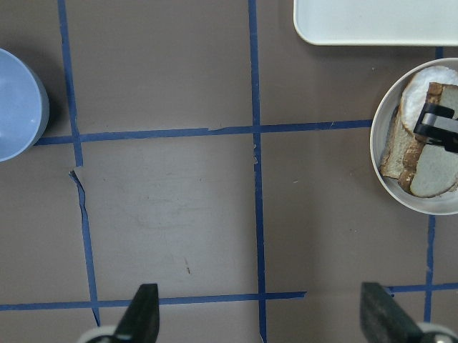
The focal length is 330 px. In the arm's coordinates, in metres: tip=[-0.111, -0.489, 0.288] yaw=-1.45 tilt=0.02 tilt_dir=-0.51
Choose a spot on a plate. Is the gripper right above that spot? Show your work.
Plate: at (379, 142)
Going straight down, the gripper lands at: (239, 193)
Offset right in the image ≈ 0.183 m
Offset up in the image ≈ 0.066 m
Image right, in the arm's axes = (cos(yaw), sin(yaw)) = (cos(-1.45), sin(-1.45)) = (0.121, -0.993)
Image up, in the arm's axes = (-sin(yaw), cos(yaw)) = (0.993, 0.121)
Move = offset right × image right + offset up × image up = 0.183 × (0.121, -0.993) + 0.066 × (0.993, 0.121) = (0.088, -0.174) m
New position = tip + move = (-0.111, -0.489) + (0.088, -0.174) = (-0.023, -0.663) m
Length of the move = √(0.088² + (-0.174)²) = 0.195 m
Lined up (within 0.02 m)? 0.195 ≥ 0.02, so no
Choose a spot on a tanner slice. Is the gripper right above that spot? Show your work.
Tanner slice: at (394, 150)
Going straight down, the gripper lands at: (239, 193)
Offset right in the image ≈ 0.197 m
Offset up in the image ≈ 0.057 m
Image right, in the arm's axes = (cos(yaw), sin(yaw)) = (cos(-1.45), sin(-1.45)) = (0.121, -0.993)
Image up, in the arm's axes = (-sin(yaw), cos(yaw)) = (0.993, 0.121)
Move = offset right × image right + offset up × image up = 0.197 × (0.121, -0.993) + 0.057 × (0.993, 0.121) = (0.080, -0.189) m
New position = tip + move = (-0.111, -0.489) + (0.080, -0.189) = (-0.031, -0.678) m
Length of the move = √(0.080² + (-0.189)²) = 0.205 m
Lined up (within 0.02 m)? 0.205 ≥ 0.02, so no
